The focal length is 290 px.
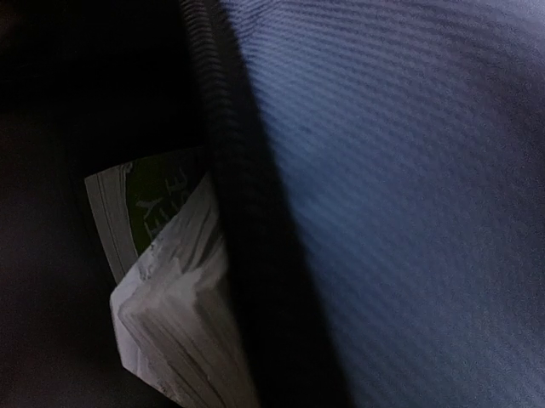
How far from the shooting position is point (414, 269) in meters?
0.062

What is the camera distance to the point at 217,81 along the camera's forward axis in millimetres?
91
